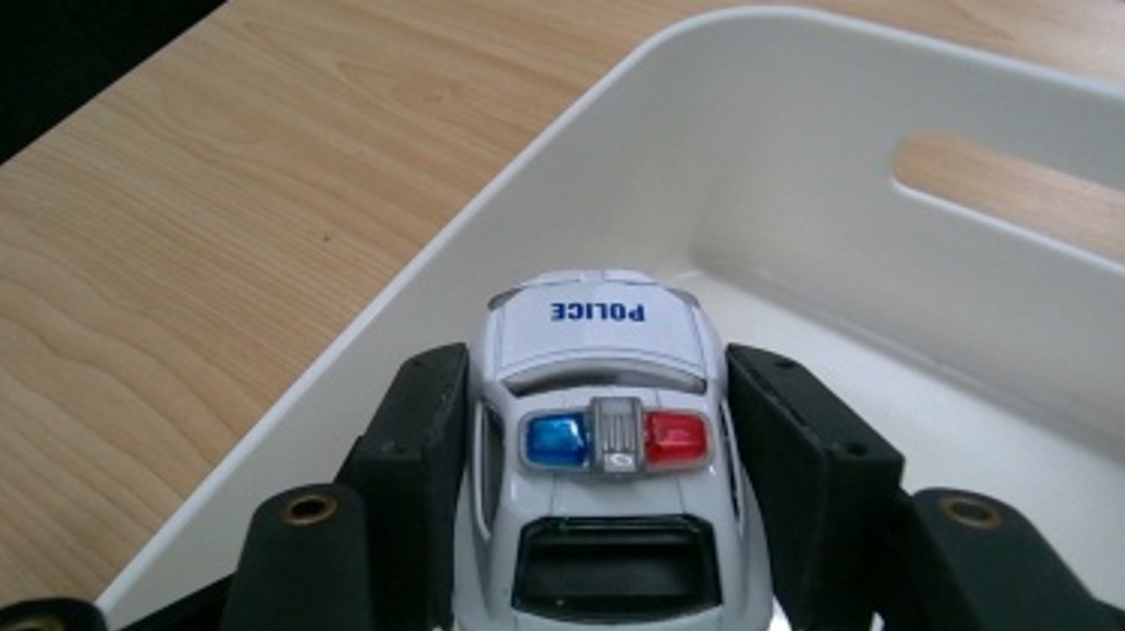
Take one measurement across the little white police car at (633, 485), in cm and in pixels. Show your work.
Real size ~ 3.7 cm
Opposite edges: (464, 485), (747, 485)
Apparent size = 747 - 464 = 283 px
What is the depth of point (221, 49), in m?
0.34
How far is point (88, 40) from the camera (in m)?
0.91
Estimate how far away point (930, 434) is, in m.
0.20
